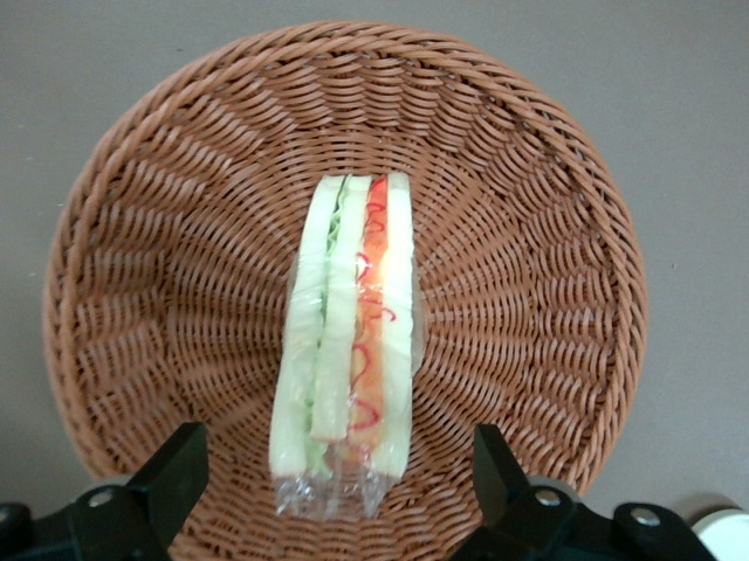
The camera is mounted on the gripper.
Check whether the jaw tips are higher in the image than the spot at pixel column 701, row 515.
yes
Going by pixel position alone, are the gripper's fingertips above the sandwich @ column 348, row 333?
no
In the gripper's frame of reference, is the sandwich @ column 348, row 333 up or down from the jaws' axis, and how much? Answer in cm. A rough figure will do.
3 centimeters up
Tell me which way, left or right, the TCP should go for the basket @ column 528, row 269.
right
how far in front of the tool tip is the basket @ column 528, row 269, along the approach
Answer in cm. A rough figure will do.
approx. 11 centimeters
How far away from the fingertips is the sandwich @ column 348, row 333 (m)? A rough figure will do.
approx. 0.04 meters
